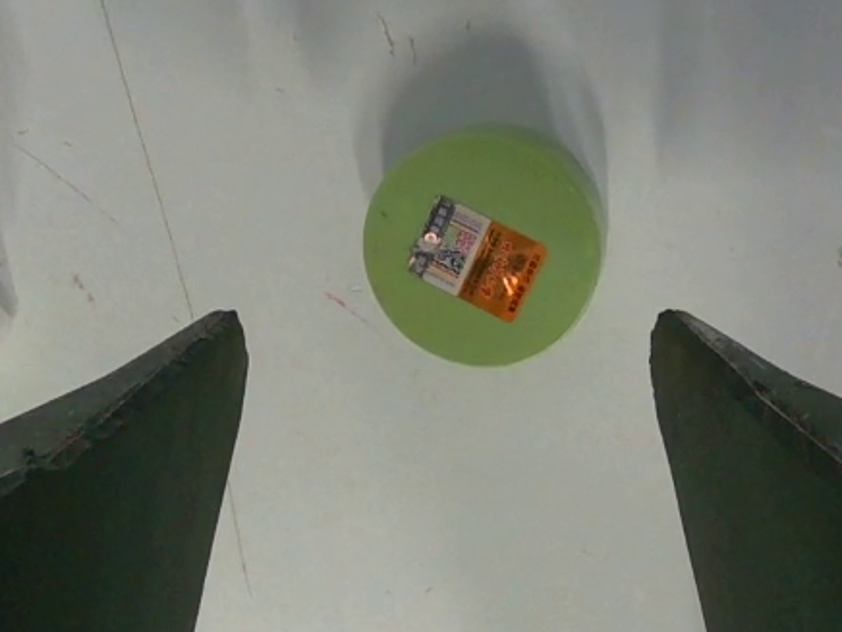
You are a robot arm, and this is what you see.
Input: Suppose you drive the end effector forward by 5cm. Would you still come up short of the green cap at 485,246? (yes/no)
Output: no
